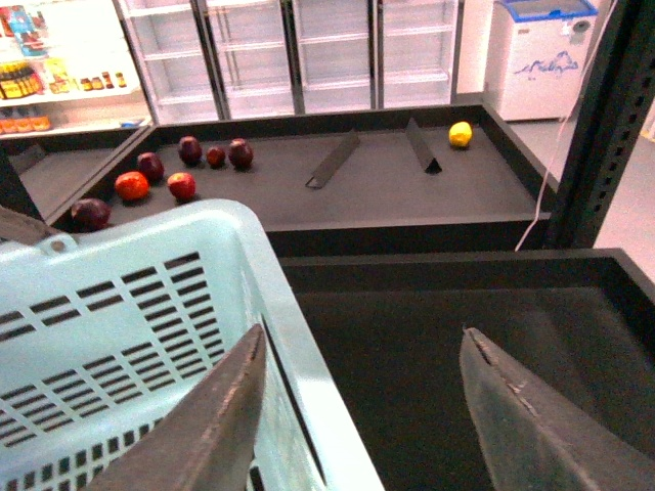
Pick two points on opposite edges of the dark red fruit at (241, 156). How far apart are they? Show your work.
True size ≈ 9.5 cm
Edge pixels: (241, 138), (241, 170)
Size in the image = 170 - 138 = 32 px
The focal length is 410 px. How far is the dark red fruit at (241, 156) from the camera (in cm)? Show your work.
Depth = focal length × true size / size in the image = 410 × 9.5 / 32 = 121.7 cm
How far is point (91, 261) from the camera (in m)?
0.27
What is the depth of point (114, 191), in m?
1.19
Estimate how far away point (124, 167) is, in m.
1.25
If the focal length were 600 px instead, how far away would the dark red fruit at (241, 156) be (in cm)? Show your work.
Depth = focal length × true size / size in the image = 600 × 9.5 / 32 = 178.1 cm
